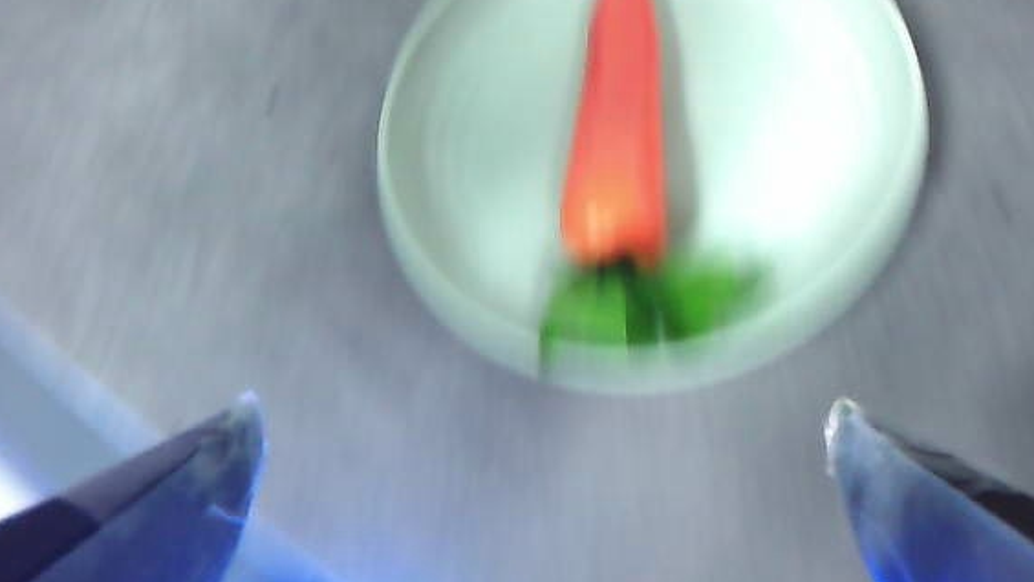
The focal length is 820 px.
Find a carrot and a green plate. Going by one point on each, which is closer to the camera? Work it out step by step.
Carrot: at (613, 189), depth ≈ 28.1 cm
Green plate: at (797, 125), depth ≈ 31.2 cm
Compare the depths: 28.1 < 31.2
Closer: carrot
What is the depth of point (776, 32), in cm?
32.3
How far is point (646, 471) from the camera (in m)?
0.292
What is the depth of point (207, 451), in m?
0.105
